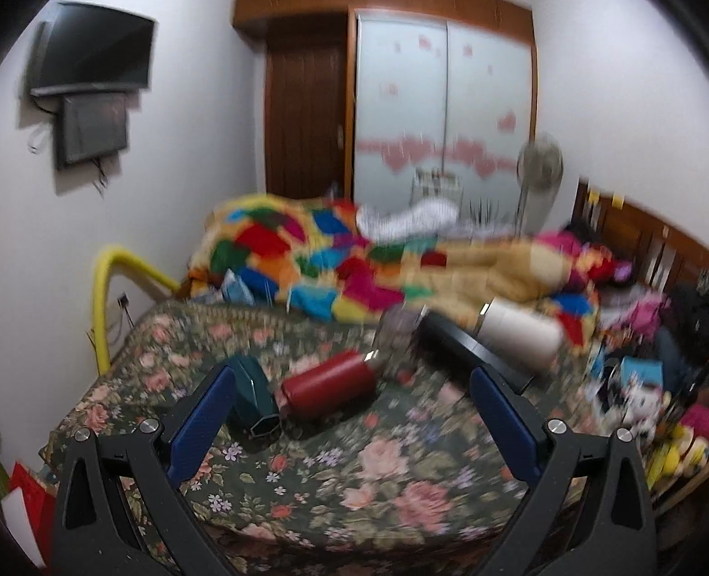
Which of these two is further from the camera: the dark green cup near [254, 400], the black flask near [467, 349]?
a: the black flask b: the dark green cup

a

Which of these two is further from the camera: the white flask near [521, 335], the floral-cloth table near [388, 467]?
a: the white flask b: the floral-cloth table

a

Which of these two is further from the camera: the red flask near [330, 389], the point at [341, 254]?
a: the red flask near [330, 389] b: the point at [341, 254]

b

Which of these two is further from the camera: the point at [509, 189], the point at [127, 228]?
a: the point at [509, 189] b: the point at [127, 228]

a

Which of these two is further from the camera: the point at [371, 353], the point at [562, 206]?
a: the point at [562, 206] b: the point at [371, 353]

a

